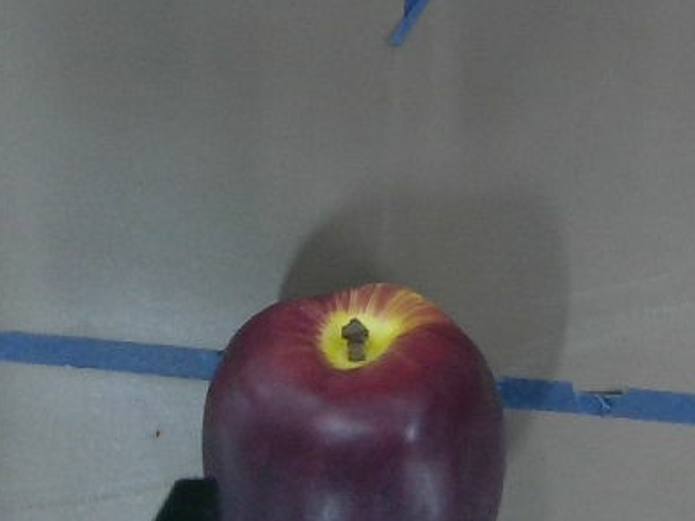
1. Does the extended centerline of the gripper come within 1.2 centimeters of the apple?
Nope
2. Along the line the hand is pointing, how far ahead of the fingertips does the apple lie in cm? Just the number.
2.3
